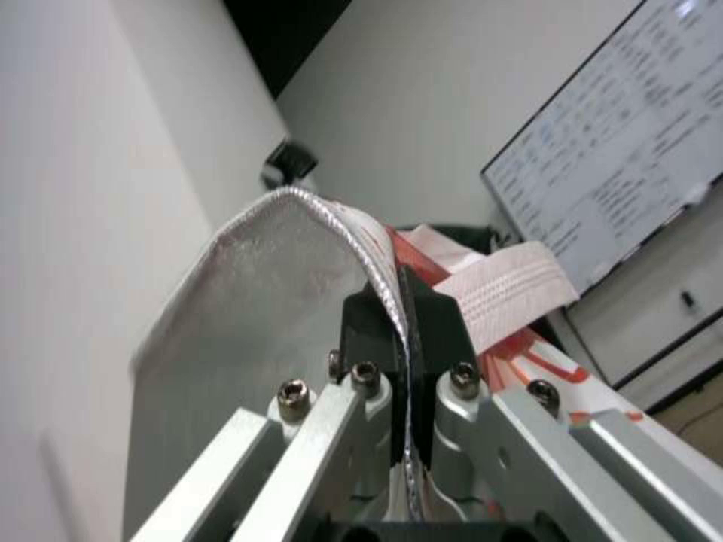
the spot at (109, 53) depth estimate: 0.93 meters.
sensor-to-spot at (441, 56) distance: 2.40 meters.
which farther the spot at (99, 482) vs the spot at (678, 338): The spot at (678, 338).
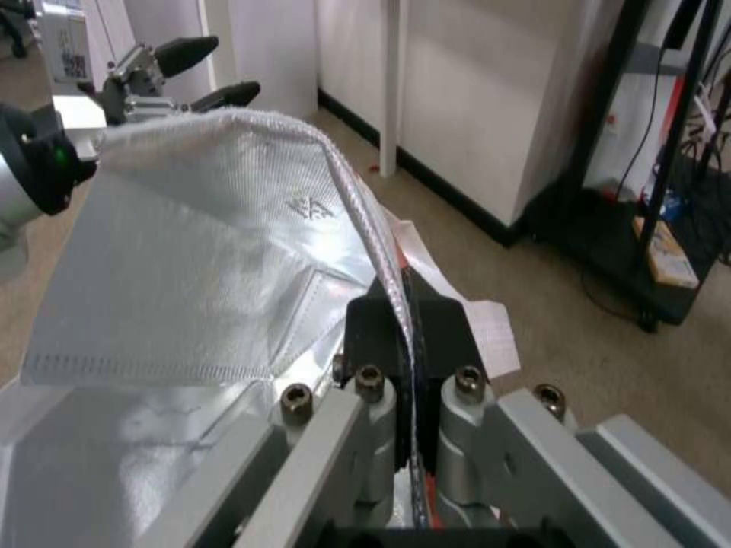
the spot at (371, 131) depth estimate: 1.37 meters.
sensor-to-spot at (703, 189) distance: 1.12 meters.
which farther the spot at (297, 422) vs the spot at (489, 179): The spot at (489, 179).
